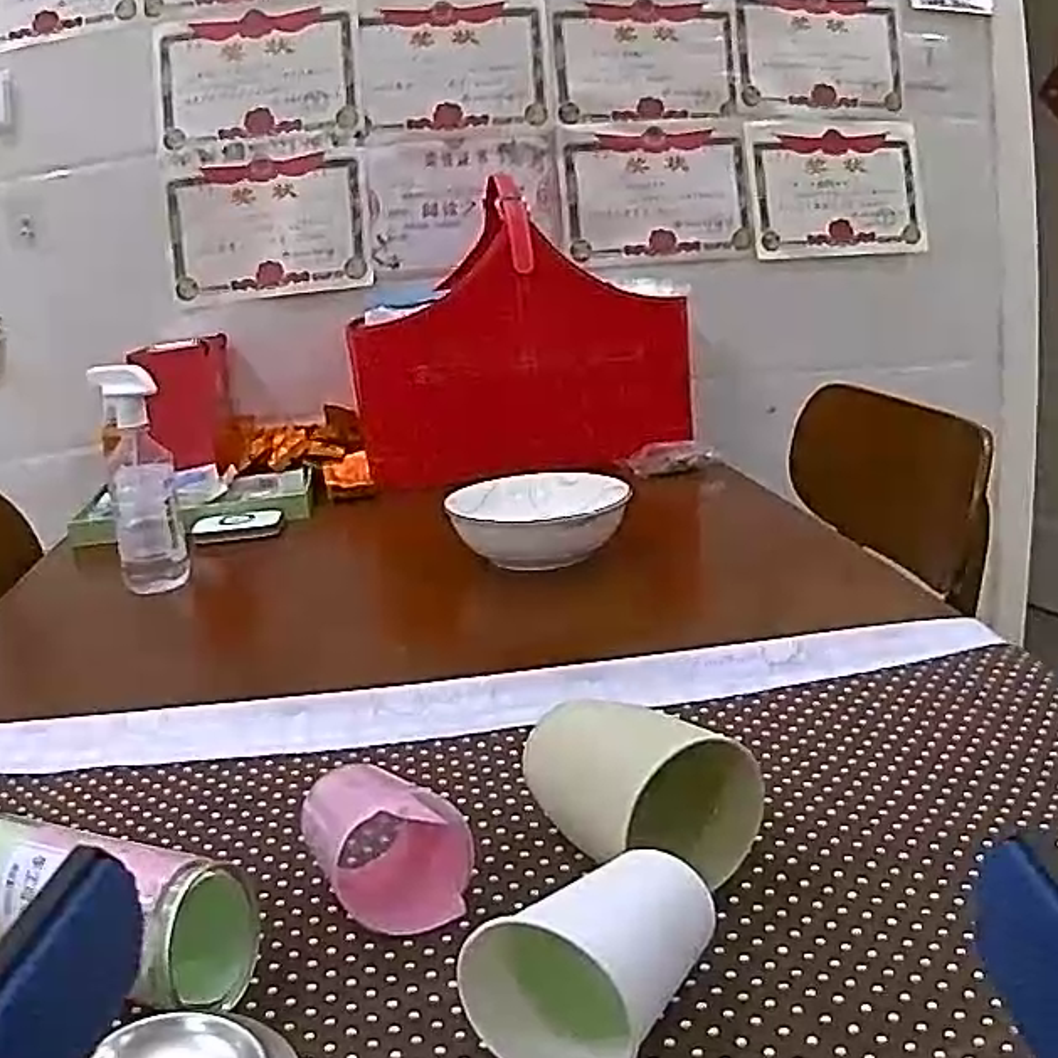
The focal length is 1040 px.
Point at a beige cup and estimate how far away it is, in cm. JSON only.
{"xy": [621, 774], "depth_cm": 43.6}
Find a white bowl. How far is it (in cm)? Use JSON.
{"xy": [537, 539], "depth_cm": 89.0}
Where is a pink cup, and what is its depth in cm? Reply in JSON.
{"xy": [397, 856], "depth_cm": 45.3}
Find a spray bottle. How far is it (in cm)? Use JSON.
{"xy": [135, 470], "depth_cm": 91.8}
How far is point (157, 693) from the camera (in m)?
0.702
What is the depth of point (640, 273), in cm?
143.0
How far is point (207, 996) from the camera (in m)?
0.387
